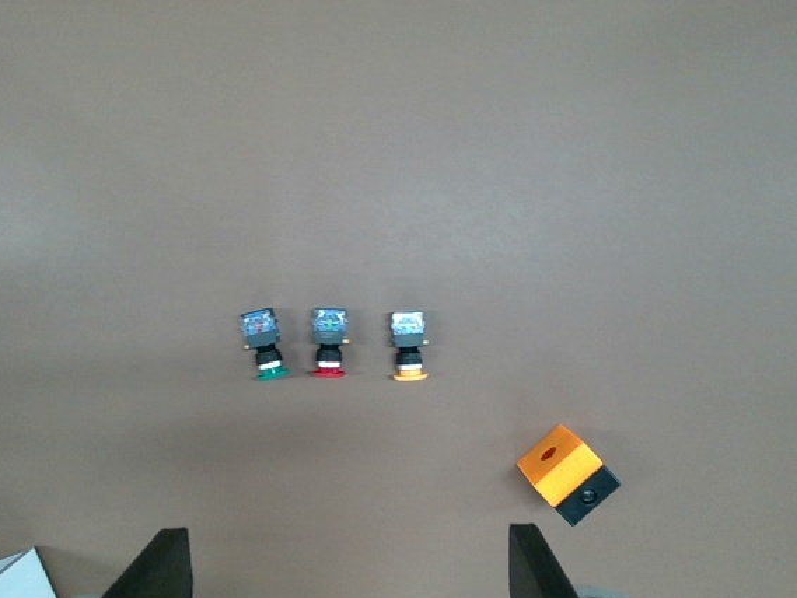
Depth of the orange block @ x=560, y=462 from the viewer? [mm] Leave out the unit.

573

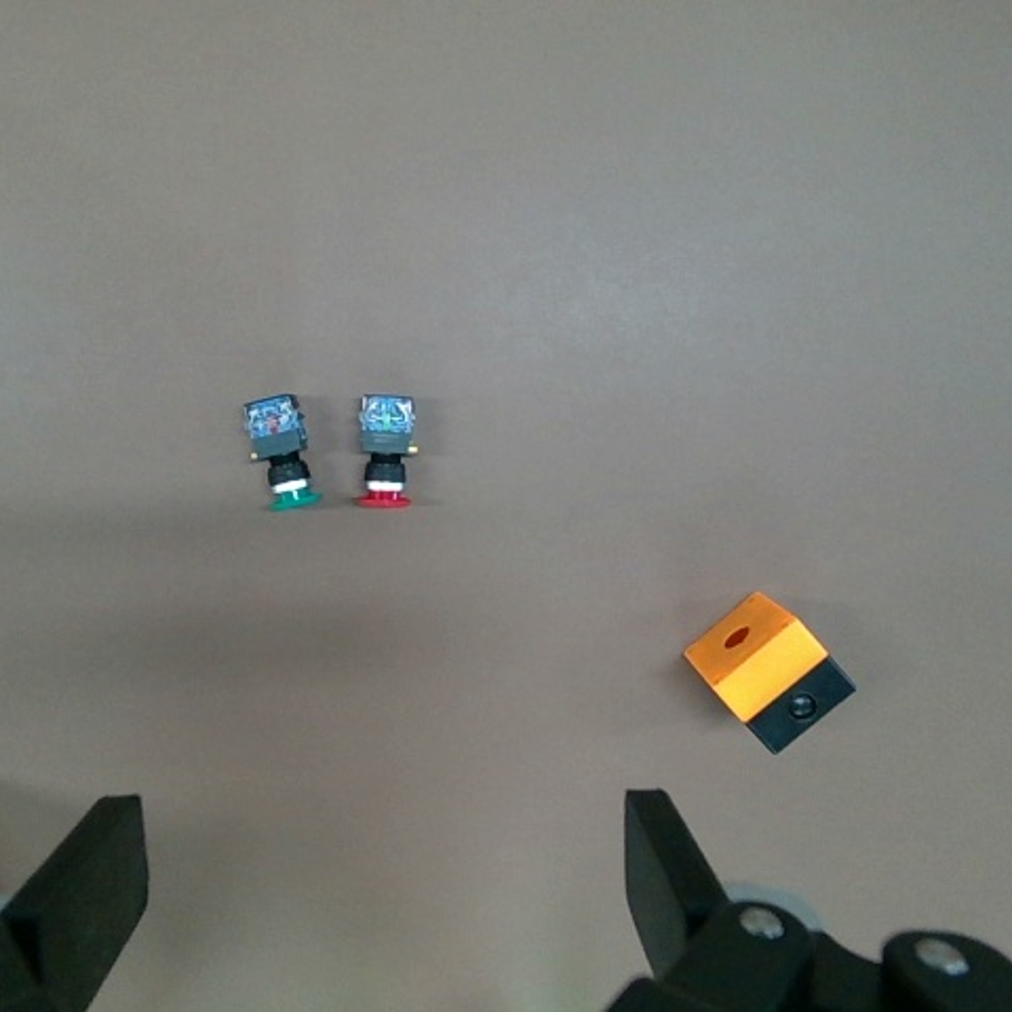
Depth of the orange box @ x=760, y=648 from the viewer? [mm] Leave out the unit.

532

